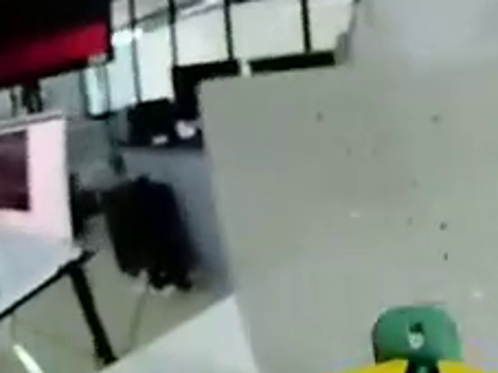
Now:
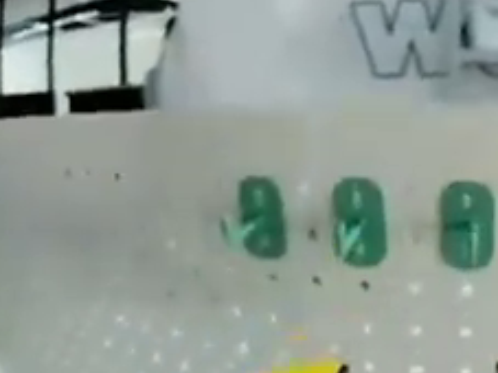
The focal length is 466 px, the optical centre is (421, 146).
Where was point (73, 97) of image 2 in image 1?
[255, 64]
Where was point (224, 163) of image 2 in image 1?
out of view
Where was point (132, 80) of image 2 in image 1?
[318, 45]
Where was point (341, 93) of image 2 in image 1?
out of view
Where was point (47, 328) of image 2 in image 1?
[336, 269]
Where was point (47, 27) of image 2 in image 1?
[220, 0]
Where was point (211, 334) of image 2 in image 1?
out of view
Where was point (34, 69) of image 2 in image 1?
[211, 40]
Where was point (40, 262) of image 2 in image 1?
[346, 204]
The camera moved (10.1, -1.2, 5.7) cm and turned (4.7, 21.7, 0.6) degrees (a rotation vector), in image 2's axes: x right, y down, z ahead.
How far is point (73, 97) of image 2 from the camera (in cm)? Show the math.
Match in image 1: (255, 64)
Lens distortion: too large to triangulate
Depth by eye ≈ 316.4 cm
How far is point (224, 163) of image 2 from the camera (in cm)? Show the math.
Match in image 1: out of view, so can't triangulate
Depth by eye ≈ 22.6 cm
